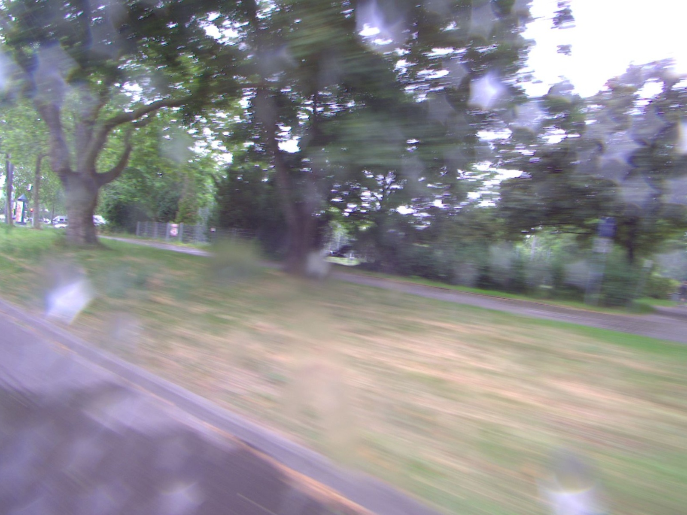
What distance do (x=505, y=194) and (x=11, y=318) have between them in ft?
53.3

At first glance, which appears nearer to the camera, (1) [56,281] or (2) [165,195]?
(1) [56,281]

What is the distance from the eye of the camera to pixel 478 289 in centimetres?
1564

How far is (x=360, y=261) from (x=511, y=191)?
8.17m

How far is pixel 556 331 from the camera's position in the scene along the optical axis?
272 inches

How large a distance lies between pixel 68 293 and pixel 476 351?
24.2 ft

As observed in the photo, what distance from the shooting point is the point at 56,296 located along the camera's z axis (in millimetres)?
8453

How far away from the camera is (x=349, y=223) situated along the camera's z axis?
24945mm

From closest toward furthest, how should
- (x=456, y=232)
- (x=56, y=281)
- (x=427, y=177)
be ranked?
(x=427, y=177) → (x=56, y=281) → (x=456, y=232)

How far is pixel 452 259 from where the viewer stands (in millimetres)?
16781

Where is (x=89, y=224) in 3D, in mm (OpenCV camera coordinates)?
(-8810, -1110, 15314)

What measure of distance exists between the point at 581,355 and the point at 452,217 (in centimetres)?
1395

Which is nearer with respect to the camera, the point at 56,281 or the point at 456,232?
the point at 56,281

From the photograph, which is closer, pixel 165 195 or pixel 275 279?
pixel 275 279

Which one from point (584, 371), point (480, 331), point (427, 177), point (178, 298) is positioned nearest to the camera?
point (584, 371)

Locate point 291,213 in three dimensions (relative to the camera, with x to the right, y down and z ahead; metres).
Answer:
(-1.27, -1.06, 10.69)

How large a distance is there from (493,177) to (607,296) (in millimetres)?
9621

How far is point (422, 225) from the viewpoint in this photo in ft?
63.6

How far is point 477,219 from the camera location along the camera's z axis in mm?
18546

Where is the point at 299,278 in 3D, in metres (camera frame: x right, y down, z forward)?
(-1.08, 0.50, 10.65)

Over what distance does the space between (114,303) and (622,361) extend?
25.5 feet

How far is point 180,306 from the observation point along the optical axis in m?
7.68

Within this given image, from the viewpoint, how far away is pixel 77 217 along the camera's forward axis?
15.1m
